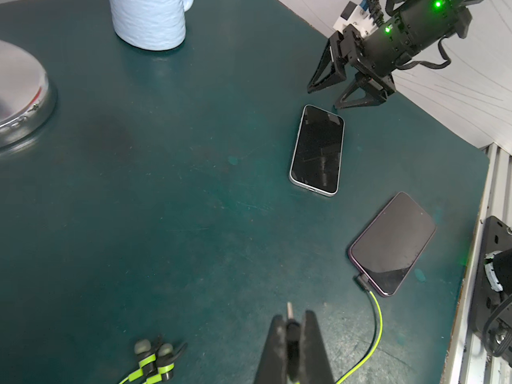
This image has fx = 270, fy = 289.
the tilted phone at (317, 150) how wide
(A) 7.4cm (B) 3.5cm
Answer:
(A) 7.4cm
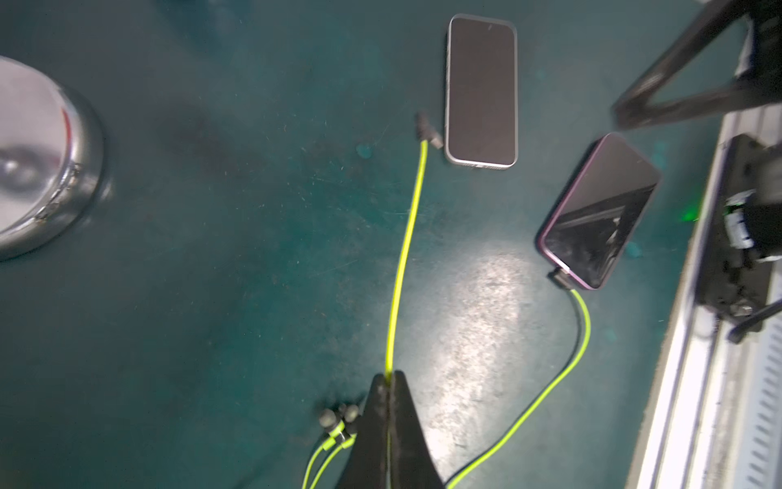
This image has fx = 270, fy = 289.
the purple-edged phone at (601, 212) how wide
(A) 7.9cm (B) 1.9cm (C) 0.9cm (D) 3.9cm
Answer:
(A) 7.9cm
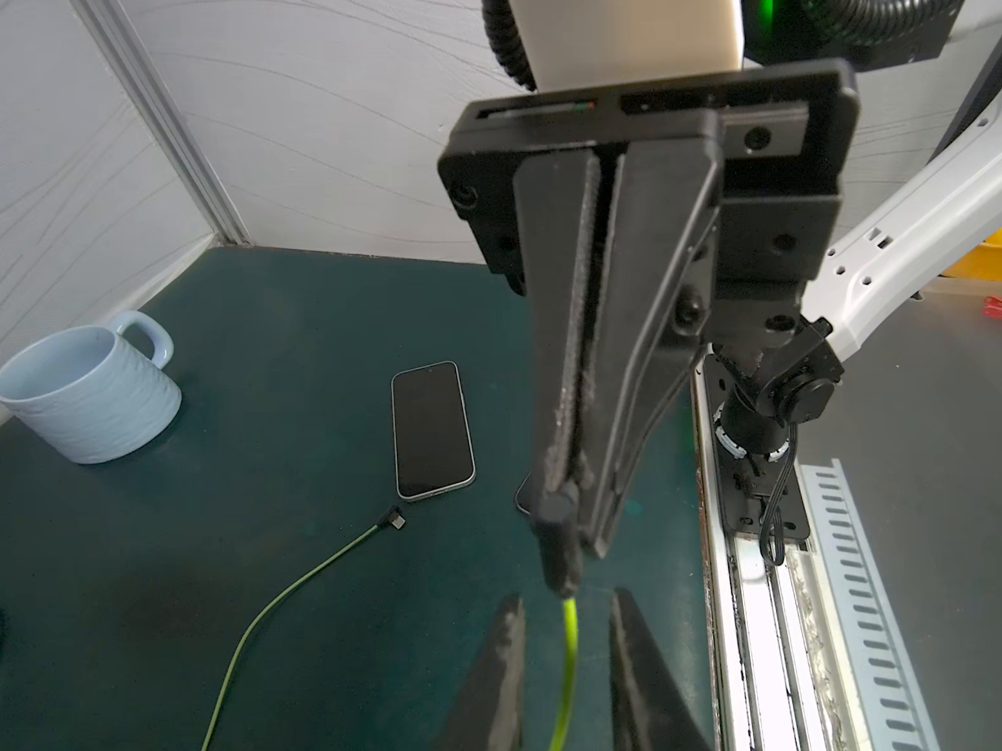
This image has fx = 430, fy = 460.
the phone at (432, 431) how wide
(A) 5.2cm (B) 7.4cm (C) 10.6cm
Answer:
(B) 7.4cm
